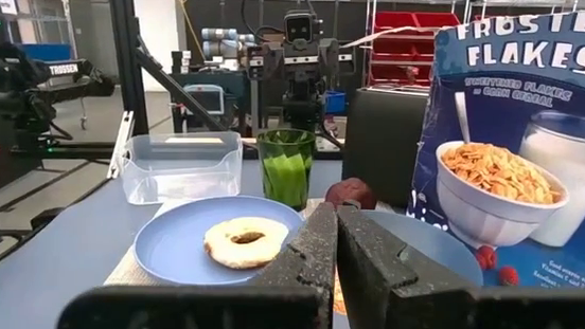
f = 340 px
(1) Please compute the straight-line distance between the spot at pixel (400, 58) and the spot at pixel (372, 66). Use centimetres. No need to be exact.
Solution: Roughly 29 centimetres.
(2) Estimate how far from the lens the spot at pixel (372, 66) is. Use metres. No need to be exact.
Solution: 3.60 metres.
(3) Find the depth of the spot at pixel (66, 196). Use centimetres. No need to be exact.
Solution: Somewhere near 252 centimetres.
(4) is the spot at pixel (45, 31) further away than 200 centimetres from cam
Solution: yep
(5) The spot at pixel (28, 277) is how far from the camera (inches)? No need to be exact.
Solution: Somewhere near 14 inches.
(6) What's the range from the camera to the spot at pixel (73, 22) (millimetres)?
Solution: 3600 millimetres.
